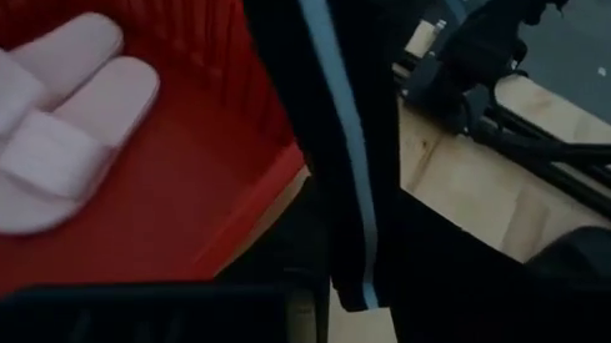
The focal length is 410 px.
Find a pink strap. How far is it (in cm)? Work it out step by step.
Pixel: (54, 156)
Edges: (37, 188), (69, 124)
Size in pixels = √((69 - 37)² + (188 - 124)²) = 72 px
Real size ≈ 7.1 cm
Distance from the camera = focal length × real size / size in pixels = 410 × 7.1 / 72 = 40.4 cm
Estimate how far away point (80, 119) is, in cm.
46.5
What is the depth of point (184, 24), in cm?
47.8
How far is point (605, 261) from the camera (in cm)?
49.0
